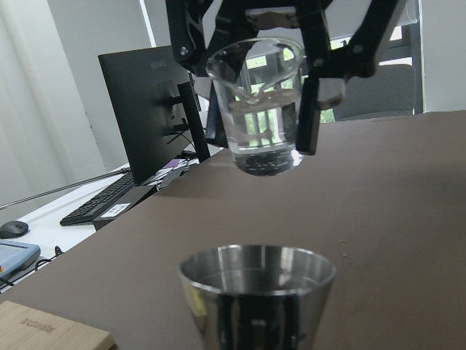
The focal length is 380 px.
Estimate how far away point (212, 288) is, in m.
0.10
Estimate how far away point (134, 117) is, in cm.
95.2
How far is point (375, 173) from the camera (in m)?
0.77
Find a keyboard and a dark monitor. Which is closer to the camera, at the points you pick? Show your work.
Keyboard: at (99, 204), depth: about 121.8 cm
Dark monitor: at (143, 78), depth: about 100.4 cm
Compare the depths: 100.4 < 121.8
Closer to the camera: dark monitor
